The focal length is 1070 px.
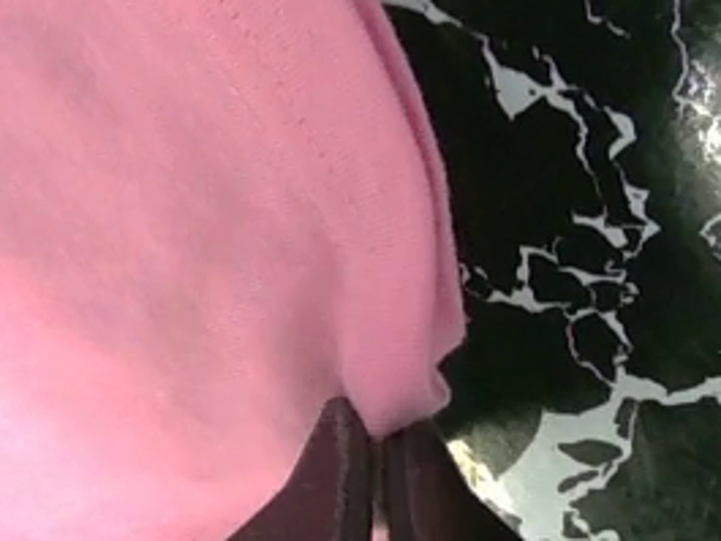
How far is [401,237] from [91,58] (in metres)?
0.044

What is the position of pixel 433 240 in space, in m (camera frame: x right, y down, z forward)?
(0.009, -0.004, 0.133)

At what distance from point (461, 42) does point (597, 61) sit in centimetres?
1.6

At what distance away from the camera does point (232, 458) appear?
153mm

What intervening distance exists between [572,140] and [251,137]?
0.130 feet

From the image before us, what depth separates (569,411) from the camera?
0.146m

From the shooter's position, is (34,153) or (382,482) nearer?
(382,482)

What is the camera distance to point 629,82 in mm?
127

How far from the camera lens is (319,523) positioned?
0.100 m

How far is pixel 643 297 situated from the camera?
0.138 m

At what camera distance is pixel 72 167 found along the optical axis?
0.138 meters

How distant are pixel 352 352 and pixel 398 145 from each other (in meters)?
0.029

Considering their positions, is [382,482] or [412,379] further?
[412,379]

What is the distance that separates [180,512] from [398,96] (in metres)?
0.071

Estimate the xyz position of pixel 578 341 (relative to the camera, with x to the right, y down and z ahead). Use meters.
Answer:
(0.029, 0.009, 0.142)

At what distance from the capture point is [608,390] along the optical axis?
0.472ft

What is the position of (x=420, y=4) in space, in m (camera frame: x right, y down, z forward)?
(0.007, -0.032, 0.127)

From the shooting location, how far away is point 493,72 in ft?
0.423

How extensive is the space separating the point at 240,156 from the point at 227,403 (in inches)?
1.43

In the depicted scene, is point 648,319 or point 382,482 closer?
point 382,482

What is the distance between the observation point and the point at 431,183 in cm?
13.3
